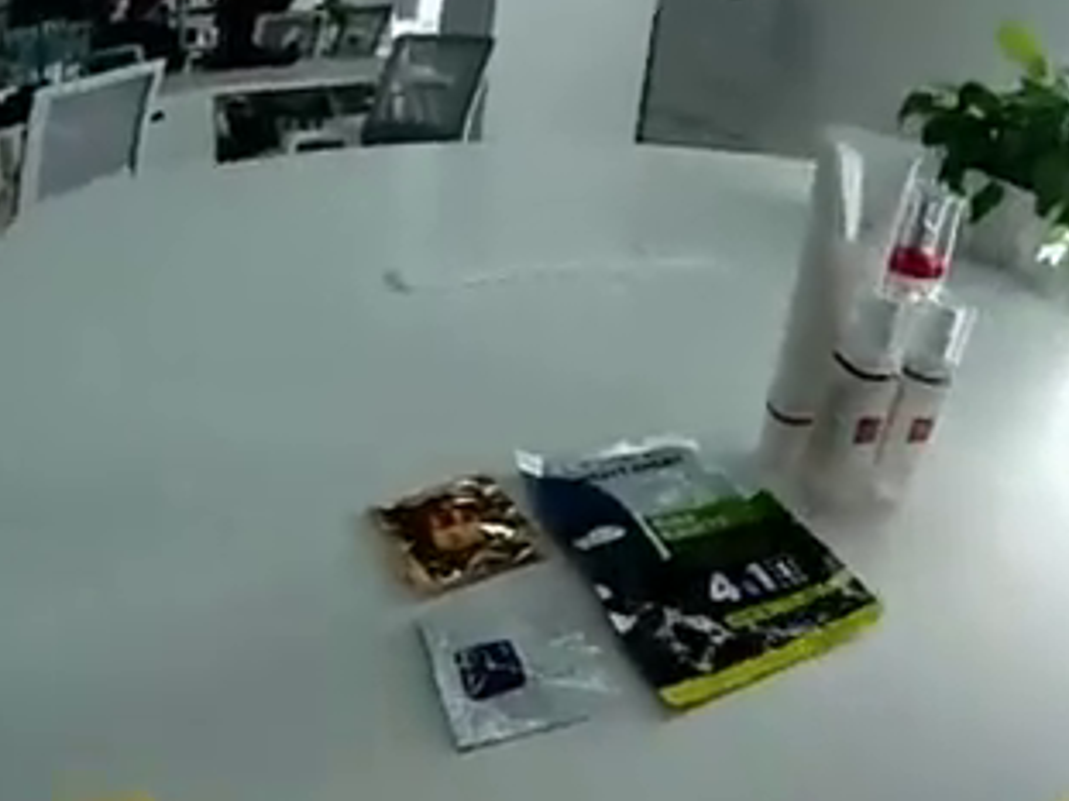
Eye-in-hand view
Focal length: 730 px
Question: To grasp the gold sachet @ (x=458, y=531), what opening width is needed? Tell me briefly.
Answer: The width of the gold sachet @ (x=458, y=531) is 59 mm.

Question: Depth-wise, the green-and-black book @ (x=706, y=572) or the potted plant @ (x=1036, y=156): which comes first? Use a full sentence.
Answer: Of the green-and-black book @ (x=706, y=572) and the potted plant @ (x=1036, y=156), the one in front from the camera's view is the green-and-black book.

Question: What is the Euclidean distance between the silver sachet @ (x=510, y=672) and the green-and-black book @ (x=706, y=572)? Use a full sentence.
Answer: The straight-line distance between the silver sachet @ (x=510, y=672) and the green-and-black book @ (x=706, y=572) is 100 mm.

Question: Quick one: depth of the white table @ (x=293, y=599)? Tell me briefly.
Answer: The white table @ (x=293, y=599) sits 273 mm from the camera.

